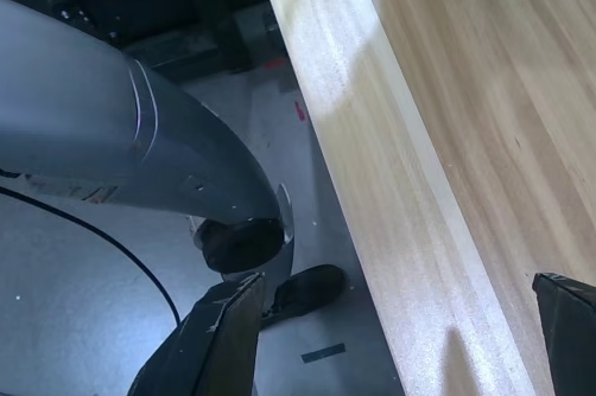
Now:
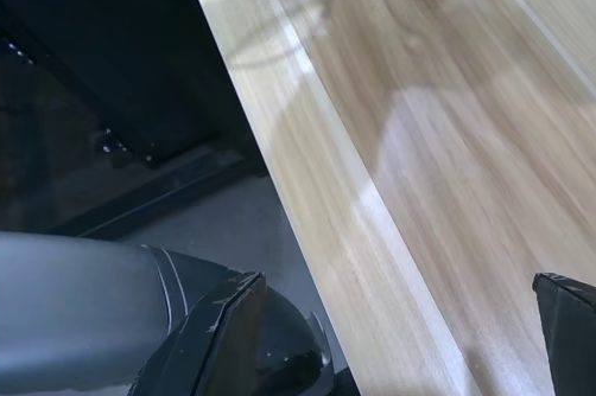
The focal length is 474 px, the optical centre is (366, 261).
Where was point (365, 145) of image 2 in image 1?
out of view
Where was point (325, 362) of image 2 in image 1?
[287, 239]
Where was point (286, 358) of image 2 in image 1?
[250, 218]
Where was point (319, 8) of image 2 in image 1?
out of view
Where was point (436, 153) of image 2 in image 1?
out of view
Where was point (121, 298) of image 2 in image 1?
[89, 81]
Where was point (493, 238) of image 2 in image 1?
[485, 52]
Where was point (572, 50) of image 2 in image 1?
out of view
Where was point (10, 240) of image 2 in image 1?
out of view
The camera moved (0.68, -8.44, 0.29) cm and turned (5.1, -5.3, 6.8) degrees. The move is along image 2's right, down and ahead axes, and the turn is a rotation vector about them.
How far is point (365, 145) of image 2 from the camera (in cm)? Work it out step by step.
Match in image 1: out of view, so can't triangulate
Depth ~ 28.2 cm
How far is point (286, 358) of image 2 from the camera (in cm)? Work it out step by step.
Match in image 1: (250, 218)
Lens distortion: small
With the camera's turn undone = (250, 218) rotated by (-5.1, 5.3, -6.8) degrees = (294, 272)
Shift in y = 272 - 358 = -86 px
Pixels from centre = 272 - 261 = 11 px
Depth = (focal length * move down - pixels from centre * move ahead) / shift = (474 * (-8.44) - 11 * 0.29) / (-86) = (-4000.56 - 3.19) / (-86) = -4003.75 / (-86) = 46.6 cm
